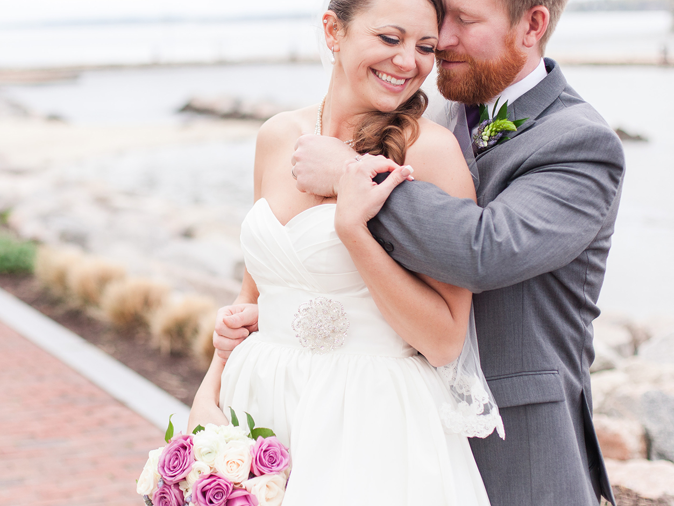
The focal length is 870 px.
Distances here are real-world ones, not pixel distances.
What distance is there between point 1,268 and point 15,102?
34692 mm

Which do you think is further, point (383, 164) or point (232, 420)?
point (232, 420)

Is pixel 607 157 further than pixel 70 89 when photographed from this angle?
No

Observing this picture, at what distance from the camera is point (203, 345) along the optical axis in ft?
21.0

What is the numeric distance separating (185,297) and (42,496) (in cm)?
289

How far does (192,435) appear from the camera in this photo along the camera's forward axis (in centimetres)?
217

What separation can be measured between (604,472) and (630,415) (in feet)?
10.2

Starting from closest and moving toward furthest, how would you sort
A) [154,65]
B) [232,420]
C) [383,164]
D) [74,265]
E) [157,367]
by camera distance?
[383,164], [232,420], [157,367], [74,265], [154,65]

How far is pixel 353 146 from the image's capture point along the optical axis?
6.86ft

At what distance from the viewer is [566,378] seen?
2.05 metres

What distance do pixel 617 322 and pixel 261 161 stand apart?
715 centimetres

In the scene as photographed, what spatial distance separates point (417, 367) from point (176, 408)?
12.8 feet

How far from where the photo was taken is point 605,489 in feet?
7.51

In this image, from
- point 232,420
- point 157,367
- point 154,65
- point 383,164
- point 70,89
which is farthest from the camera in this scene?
point 154,65

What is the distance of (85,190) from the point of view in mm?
16426

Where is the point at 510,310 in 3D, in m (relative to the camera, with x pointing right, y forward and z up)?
(0.39, 2.00, -0.13)

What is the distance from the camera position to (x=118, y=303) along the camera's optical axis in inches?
284

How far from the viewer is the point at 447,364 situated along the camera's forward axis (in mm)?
2036

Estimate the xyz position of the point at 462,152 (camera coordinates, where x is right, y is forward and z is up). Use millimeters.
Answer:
(304, 2132, 245)

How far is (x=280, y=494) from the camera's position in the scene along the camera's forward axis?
2.03 metres

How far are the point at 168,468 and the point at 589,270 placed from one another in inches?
42.9

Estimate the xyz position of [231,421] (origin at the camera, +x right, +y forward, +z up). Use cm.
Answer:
(-27, 222, -43)

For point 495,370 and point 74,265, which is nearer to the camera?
point 495,370
